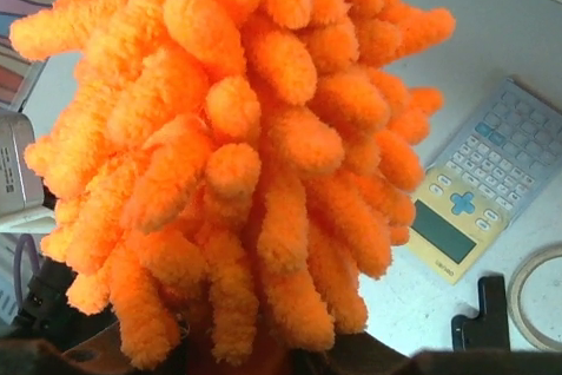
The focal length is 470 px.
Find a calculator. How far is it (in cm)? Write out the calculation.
Position in the image: (514, 142)
Edges: (419, 256), (547, 104)
Apparent span = sqrt((547 - 419)^2 + (256 - 104)^2) = 199 px
Actual span ≈ 15.7 cm
Distance from the camera = focal length * actual span / apparent span = 470 * 15.7 / 199 = 37.1 cm
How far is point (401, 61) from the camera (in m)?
0.42
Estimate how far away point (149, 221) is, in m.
0.07
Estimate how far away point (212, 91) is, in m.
0.08
